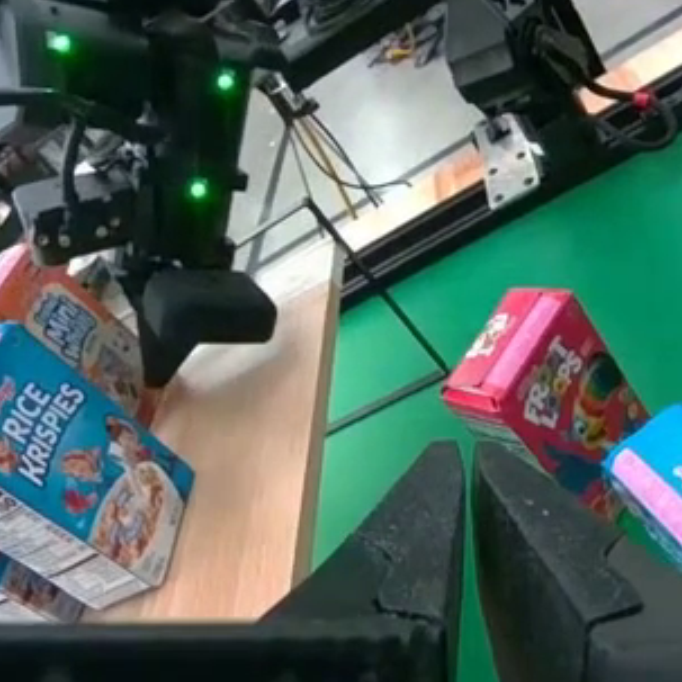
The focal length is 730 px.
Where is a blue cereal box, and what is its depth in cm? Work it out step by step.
Position in the image: (21, 453)
Opposite edges: (0, 548), (103, 392)
Apparent size = sqrt((103 - 0)^2 + (548 - 392)^2) = 187 px
Real size ≈ 8.1 cm
Distance from the camera = focal length * real size / apparent size = 730 * 8.1 / 187 = 31.6 cm
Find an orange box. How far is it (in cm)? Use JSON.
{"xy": [25, 293], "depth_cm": 41.8}
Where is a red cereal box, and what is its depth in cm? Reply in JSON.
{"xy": [541, 395], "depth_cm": 34.7}
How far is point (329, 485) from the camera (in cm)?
56.1
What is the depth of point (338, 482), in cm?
55.8
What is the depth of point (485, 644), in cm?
39.3
